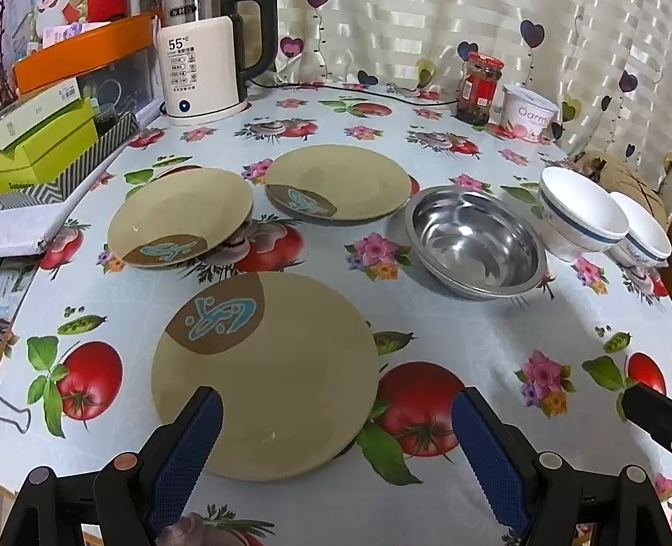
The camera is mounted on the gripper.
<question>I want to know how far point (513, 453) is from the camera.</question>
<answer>7.0 cm</answer>
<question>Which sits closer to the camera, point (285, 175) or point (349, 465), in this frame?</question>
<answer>point (349, 465)</answer>
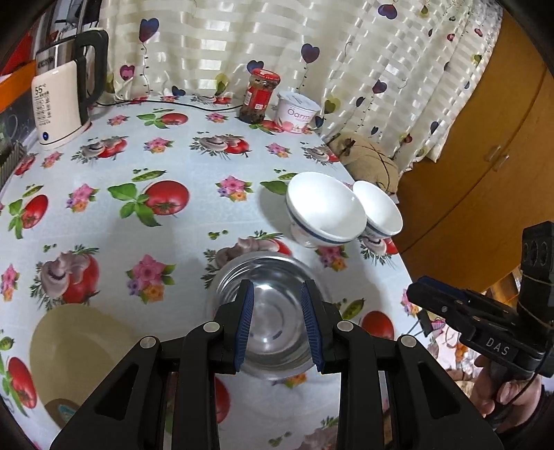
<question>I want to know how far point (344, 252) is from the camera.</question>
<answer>31.7 cm</answer>
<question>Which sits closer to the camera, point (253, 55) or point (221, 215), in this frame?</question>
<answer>point (221, 215)</answer>
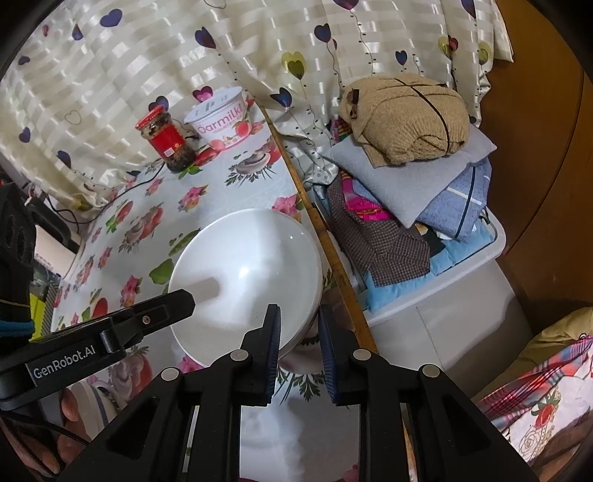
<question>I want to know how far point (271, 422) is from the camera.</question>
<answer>13.7 cm</answer>
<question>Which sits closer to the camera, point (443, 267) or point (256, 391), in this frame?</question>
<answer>point (256, 391)</answer>
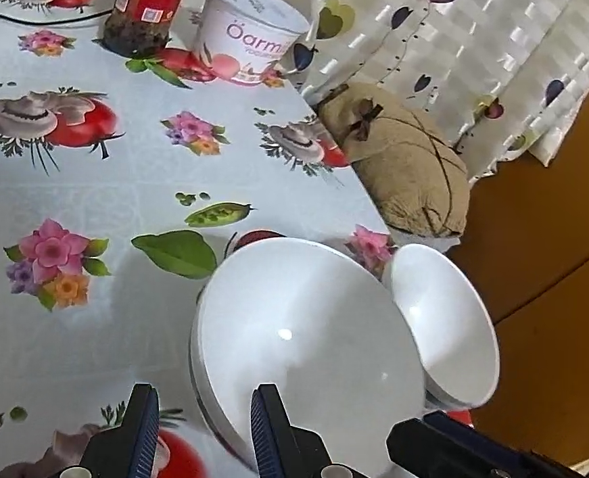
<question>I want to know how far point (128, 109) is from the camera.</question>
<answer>30.2 cm</answer>
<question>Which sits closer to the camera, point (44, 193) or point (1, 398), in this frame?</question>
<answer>point (1, 398)</answer>
